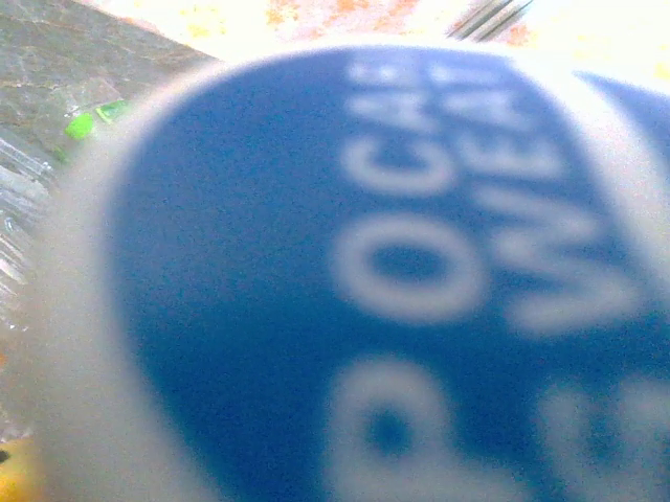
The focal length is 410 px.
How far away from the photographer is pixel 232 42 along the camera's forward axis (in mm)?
515

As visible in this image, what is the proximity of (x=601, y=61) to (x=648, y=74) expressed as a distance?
5.8 centimetres

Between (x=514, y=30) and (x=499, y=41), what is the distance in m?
0.023

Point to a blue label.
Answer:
[367,282]

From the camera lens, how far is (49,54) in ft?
1.165

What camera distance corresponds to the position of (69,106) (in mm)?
289

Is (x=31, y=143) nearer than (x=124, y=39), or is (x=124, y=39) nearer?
(x=31, y=143)

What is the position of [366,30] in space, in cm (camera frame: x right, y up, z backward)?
(5.2, 31.0, -57.4)

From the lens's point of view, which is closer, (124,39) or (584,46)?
(124,39)

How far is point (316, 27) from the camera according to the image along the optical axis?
0.539 metres

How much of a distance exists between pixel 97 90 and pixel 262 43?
0.932 feet

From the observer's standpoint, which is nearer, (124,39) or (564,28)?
(124,39)

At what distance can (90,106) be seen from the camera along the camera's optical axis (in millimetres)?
297

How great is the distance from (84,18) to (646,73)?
2.081 feet

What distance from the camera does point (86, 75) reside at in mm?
373

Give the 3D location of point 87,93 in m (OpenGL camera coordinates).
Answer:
(-0.178, 0.117, -0.300)

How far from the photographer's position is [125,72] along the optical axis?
407 millimetres

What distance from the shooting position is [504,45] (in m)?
0.611
